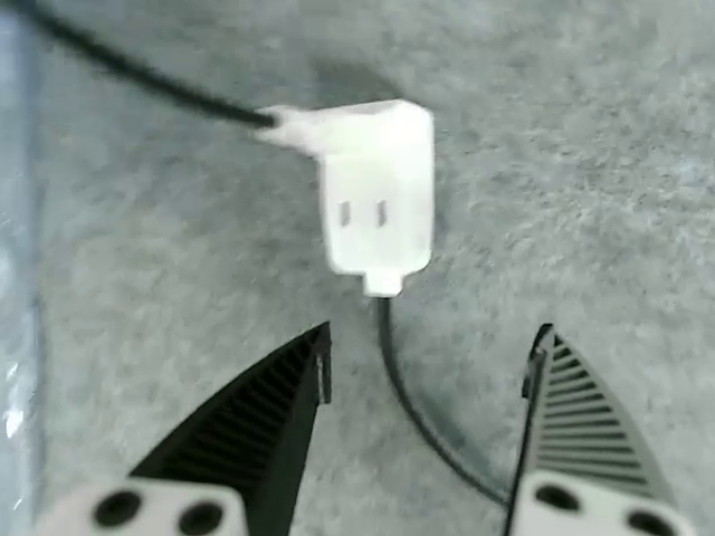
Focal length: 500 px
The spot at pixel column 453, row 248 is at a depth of 15.6 cm.
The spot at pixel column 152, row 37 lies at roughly 16.4 cm from the camera.
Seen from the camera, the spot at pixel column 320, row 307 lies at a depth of 16.9 cm.
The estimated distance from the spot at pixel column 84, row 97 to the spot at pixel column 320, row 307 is 10.8 cm.
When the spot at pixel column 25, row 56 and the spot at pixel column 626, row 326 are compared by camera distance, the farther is the spot at pixel column 25, row 56.
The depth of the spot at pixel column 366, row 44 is 15.0 cm.
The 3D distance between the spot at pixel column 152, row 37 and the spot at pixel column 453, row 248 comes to 11.8 cm.
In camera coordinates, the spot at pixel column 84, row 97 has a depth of 17.3 cm.
